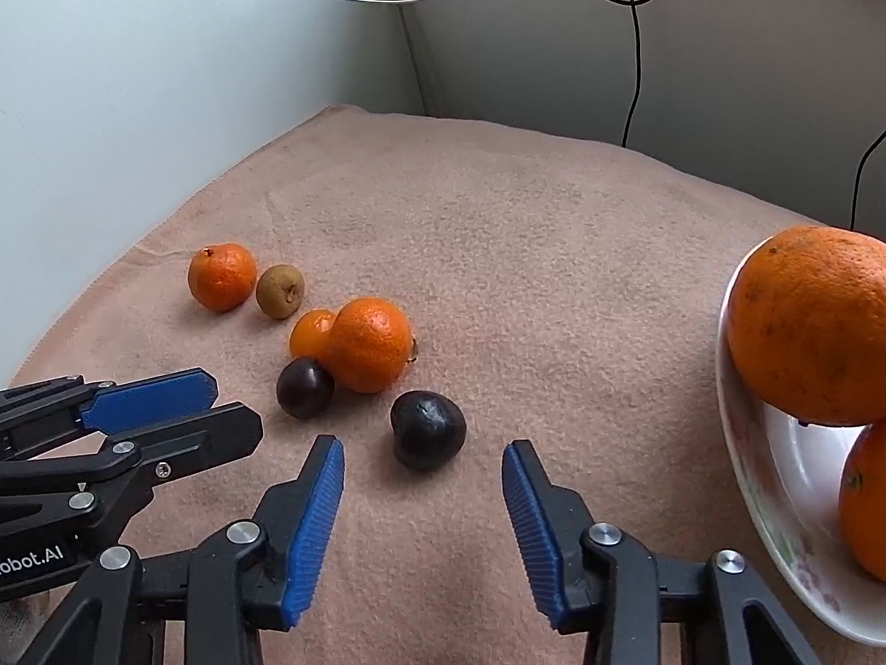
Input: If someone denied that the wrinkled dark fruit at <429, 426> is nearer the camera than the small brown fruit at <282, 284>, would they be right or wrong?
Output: Wrong
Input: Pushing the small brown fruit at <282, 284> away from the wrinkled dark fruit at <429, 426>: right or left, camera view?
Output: Left
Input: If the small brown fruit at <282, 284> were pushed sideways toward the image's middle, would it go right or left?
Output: Right
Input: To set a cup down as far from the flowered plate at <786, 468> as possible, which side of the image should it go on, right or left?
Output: Left
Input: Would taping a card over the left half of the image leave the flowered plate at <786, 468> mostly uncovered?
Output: Yes
